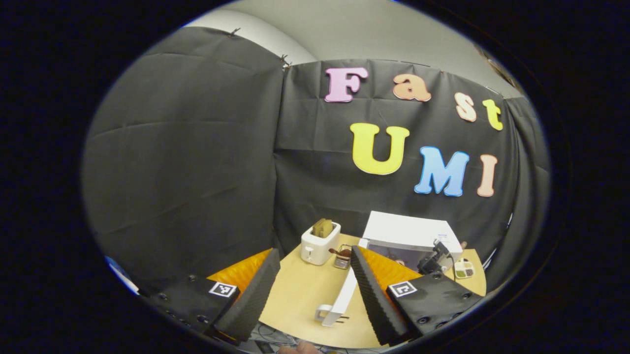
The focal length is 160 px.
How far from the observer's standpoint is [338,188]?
0.985m

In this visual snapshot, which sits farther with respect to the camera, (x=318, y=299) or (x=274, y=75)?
(x=274, y=75)

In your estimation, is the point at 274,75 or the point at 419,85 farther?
the point at 274,75

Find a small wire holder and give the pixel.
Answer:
[341, 260]

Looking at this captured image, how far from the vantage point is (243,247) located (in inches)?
34.28

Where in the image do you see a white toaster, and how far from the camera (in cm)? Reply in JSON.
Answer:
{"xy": [320, 243], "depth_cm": 64.4}

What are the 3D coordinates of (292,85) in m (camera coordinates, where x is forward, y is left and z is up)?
(1.053, 0.196, 0.870)

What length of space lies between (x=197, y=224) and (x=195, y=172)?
30.1 centimetres

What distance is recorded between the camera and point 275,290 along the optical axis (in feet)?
1.608

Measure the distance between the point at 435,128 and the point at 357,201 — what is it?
0.757m

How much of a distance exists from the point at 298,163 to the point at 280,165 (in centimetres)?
13.4

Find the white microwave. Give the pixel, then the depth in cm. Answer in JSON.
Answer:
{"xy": [408, 231], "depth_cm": 57.4}

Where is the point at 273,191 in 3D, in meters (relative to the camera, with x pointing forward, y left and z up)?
(1.083, 0.300, -0.086)

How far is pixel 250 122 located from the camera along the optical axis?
85.3 cm

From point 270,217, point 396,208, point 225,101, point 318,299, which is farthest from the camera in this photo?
point 270,217

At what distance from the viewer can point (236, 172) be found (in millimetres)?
816

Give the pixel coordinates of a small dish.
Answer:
(464, 269)

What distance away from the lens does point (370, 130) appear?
872mm

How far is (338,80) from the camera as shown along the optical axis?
0.924m

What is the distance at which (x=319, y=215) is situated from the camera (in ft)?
3.405

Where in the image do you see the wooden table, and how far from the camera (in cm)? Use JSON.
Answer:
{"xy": [305, 295], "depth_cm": 48.1}

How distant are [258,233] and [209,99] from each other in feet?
3.270
